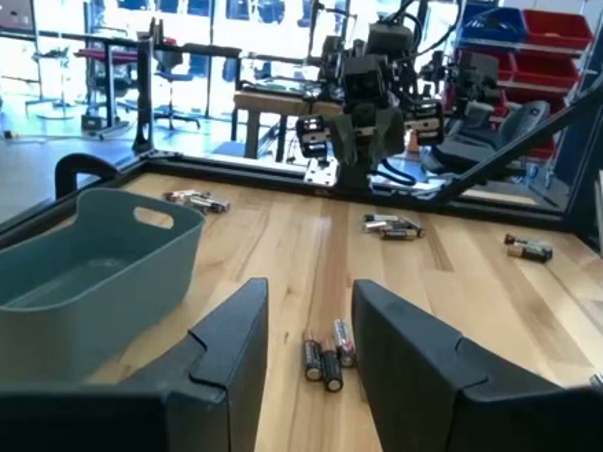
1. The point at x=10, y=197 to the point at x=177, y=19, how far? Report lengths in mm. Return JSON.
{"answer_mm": 1639}
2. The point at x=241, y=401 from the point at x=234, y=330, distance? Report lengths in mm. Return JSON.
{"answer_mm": 13}
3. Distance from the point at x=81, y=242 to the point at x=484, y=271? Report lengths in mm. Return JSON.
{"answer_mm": 404}
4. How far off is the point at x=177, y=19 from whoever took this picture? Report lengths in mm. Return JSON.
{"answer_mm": 3057}
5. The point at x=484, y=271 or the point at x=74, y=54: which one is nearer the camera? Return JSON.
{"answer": "point at x=484, y=271"}
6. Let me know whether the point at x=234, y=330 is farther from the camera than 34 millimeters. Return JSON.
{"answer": true}
